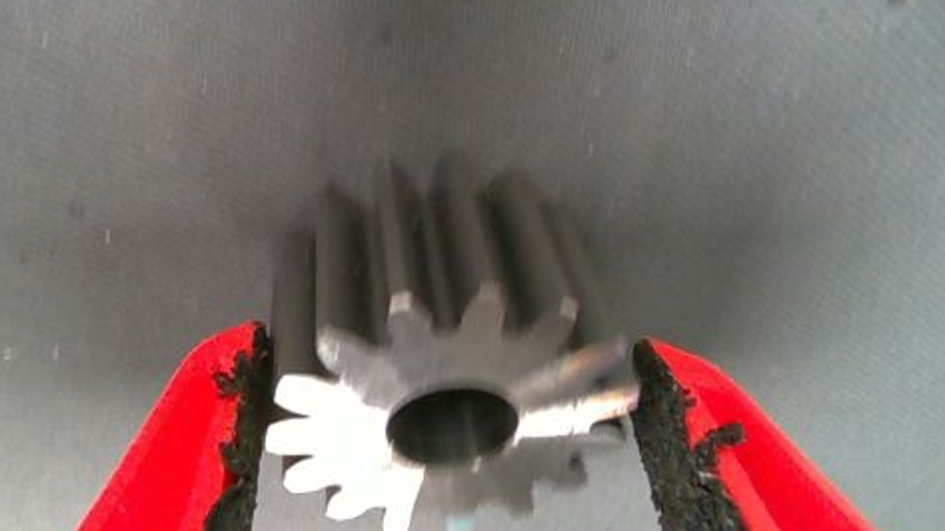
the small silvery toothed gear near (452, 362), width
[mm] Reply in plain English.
A grasp on the small silvery toothed gear near (452, 362) requires a jaw opening of about 35 mm.
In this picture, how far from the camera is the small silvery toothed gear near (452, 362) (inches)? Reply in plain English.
From where the picture was taken, the small silvery toothed gear near (452, 362) is about 3.0 in away.
